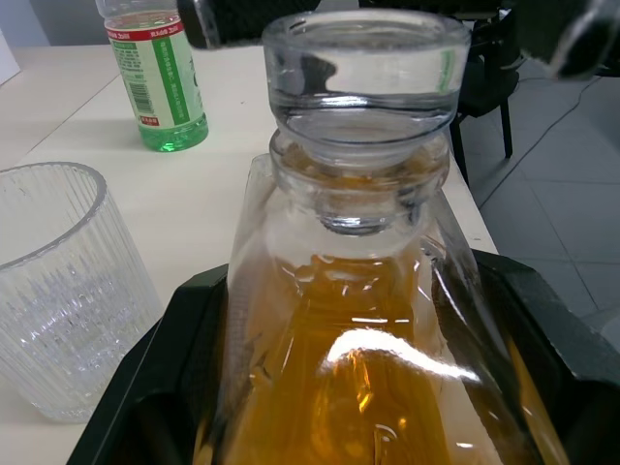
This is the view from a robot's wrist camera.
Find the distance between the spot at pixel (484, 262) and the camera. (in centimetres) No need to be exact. Approximately 8 centimetres.
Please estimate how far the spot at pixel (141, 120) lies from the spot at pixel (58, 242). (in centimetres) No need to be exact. Approximately 26 centimetres.
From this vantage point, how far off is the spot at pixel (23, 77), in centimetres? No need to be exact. Approximately 53 centimetres.
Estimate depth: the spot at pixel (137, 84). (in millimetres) Approximately 322 millimetres.
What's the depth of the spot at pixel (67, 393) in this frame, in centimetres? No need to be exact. Approximately 16 centimetres.
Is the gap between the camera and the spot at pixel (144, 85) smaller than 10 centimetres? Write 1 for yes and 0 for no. 0
